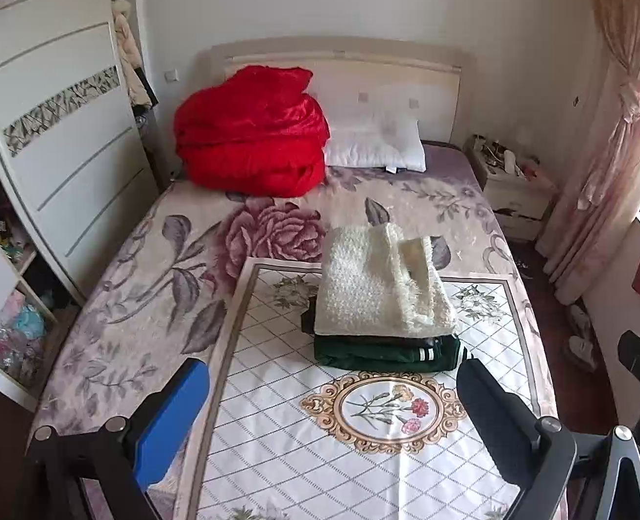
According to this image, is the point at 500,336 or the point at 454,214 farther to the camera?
the point at 454,214

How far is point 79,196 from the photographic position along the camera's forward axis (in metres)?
1.179

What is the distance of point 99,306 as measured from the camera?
756mm

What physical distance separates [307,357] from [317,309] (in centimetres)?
11.4

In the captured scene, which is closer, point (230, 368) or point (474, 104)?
point (230, 368)

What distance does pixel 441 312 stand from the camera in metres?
0.657

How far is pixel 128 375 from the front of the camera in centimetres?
61.0

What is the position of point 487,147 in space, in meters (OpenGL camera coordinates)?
(1.107, 0.770, -1.684)

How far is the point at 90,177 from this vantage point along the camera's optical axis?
1.246m

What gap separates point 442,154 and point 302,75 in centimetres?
86.8

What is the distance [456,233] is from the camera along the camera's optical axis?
109.2 cm

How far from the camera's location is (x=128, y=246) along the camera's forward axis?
0.944 metres

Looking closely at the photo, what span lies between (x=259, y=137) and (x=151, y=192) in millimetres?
1189

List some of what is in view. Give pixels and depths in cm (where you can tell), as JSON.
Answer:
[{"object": "folded cream fuzzy garment", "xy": [380, 294], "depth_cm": 67.9}, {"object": "white patterned cloth", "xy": [368, 453], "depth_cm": 52.9}, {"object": "white pillow", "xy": [372, 148], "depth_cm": 125.8}, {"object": "white wardrobe", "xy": [50, 135]}, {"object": "red quilt", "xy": [250, 140], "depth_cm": 112.4}]

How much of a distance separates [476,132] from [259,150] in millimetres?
1489

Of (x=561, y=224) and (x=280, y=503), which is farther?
(x=561, y=224)

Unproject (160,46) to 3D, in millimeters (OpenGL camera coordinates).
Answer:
(-1114, 1493, -1473)

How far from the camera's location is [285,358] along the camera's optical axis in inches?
26.01
